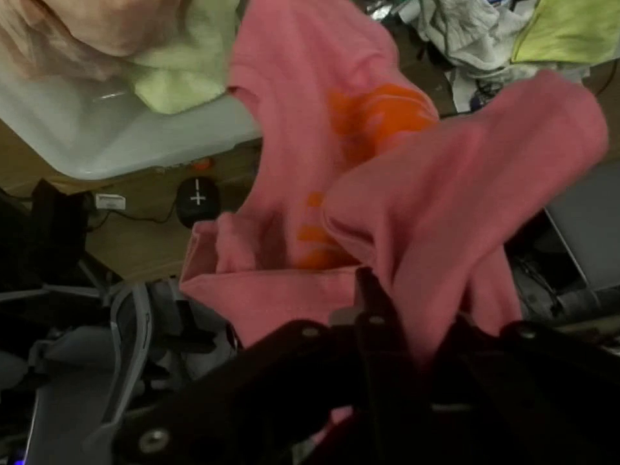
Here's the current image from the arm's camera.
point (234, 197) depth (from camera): 1.151 m
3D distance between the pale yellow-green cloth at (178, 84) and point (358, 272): 0.368 m
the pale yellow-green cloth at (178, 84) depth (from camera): 0.464 m
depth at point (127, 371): 2.133 m
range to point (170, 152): 0.476 m
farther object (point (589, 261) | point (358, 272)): point (589, 261)
